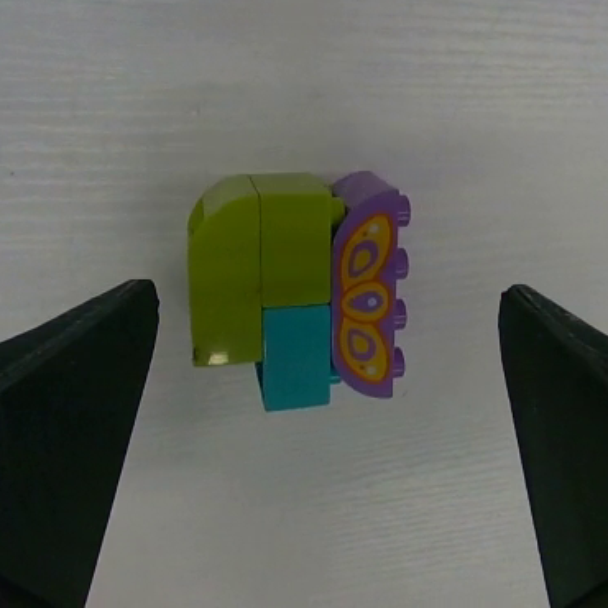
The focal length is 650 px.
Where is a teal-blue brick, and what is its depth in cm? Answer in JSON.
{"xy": [296, 332], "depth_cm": 17.7}
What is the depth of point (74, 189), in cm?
18.4
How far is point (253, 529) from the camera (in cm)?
22.6
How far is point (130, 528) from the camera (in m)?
0.214
